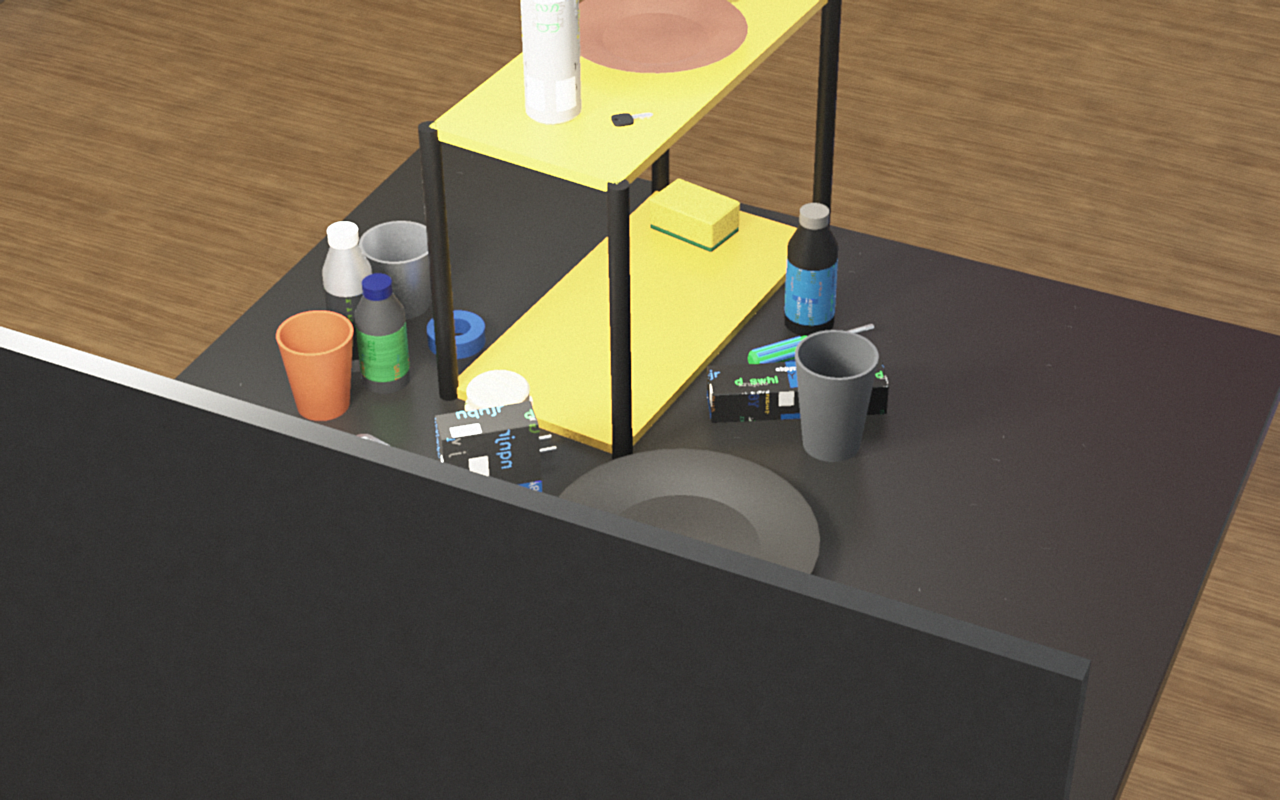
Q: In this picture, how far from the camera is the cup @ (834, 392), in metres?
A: 2.11 m.
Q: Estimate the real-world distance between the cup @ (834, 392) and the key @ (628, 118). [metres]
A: 0.33 m.
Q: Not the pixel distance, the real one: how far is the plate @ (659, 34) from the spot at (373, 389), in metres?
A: 0.46 m.
